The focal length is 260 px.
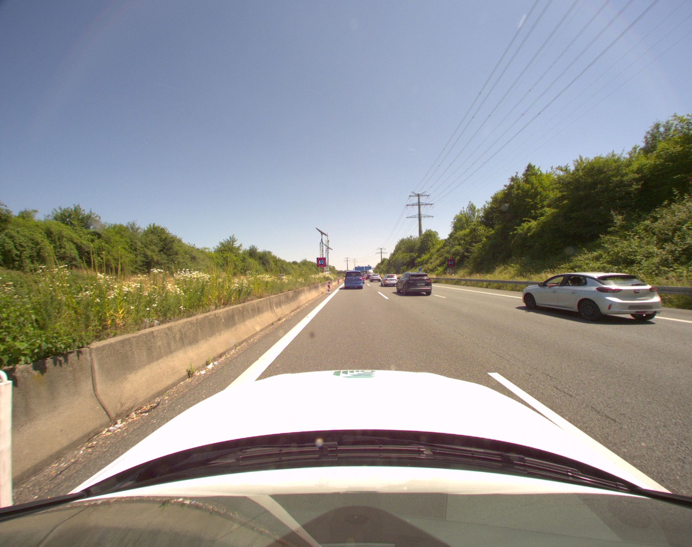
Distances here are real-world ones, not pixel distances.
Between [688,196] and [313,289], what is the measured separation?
27517 mm

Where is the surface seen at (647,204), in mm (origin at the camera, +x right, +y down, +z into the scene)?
(23570, -5312, 20579)

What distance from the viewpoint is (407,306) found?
1179 centimetres

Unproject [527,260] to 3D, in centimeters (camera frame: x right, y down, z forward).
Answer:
(1810, -112, 2657)

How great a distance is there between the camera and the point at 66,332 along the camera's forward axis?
102 inches

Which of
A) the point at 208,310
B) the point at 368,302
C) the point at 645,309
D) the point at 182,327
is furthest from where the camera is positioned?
the point at 368,302

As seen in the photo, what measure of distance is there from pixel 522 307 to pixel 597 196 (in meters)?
18.2

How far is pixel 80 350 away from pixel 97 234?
121ft

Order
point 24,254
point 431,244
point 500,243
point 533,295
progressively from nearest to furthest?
point 533,295, point 24,254, point 500,243, point 431,244

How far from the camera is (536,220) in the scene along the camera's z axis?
29457 millimetres

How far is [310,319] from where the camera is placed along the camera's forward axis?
888cm

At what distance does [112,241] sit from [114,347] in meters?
38.6

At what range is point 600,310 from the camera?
747 centimetres

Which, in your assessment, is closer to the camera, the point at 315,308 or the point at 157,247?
the point at 315,308

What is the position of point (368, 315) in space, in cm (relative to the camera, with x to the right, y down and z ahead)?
(65, 155, 943)

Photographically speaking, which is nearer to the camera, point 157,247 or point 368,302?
point 368,302

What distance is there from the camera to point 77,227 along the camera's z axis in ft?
95.2

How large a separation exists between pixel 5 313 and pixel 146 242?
41.2 meters

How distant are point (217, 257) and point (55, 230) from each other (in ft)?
94.4

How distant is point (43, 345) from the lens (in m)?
2.17

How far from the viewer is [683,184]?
18.6m

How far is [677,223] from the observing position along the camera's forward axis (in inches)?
596
